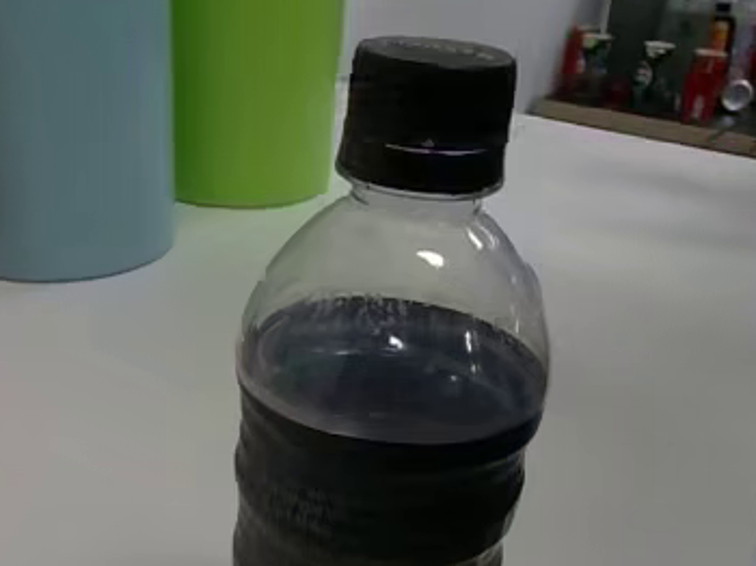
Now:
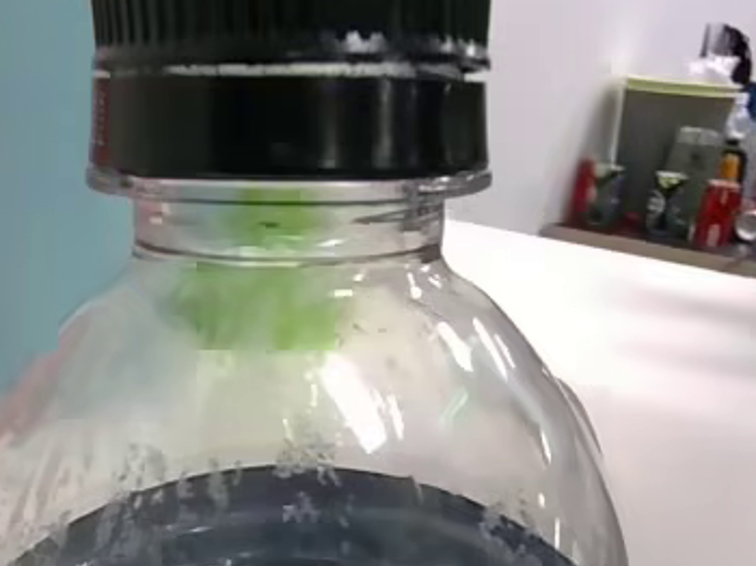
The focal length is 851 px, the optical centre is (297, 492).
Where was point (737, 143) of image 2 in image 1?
[729, 8]
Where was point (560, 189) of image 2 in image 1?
[551, 60]
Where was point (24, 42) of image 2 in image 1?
out of view
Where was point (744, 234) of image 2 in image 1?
[729, 104]
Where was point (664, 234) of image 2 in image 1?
[649, 106]
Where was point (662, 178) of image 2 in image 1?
[649, 48]
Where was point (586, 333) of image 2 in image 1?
[546, 206]
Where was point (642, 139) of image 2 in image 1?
[633, 6]
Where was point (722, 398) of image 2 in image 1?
[657, 262]
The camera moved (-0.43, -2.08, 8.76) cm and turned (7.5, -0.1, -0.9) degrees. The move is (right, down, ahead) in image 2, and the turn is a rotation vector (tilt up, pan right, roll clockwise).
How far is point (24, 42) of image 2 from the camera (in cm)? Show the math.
Match in image 1: out of view, so can't triangulate
Depth by eye ≈ 34.8 cm
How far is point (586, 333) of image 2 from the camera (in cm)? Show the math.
Match in image 1: (546, 206)
Lens distortion: small
Without the rotation = (546, 206) rotated by (-7.5, 0.1, 0.9) degrees = (543, 329)
Shift in x = 543 − 586 = -43 px
Pixels from centre = 543 − 297 = 246 px
Depth = (focal length × move right − pixels from centre × move ahead) / shift = (851 × (-0.43) − 246 × 8.76) / (-43) = (-365.93 − 2154.96) / (-43) = -2520.89 / (-43) = 58.6 cm
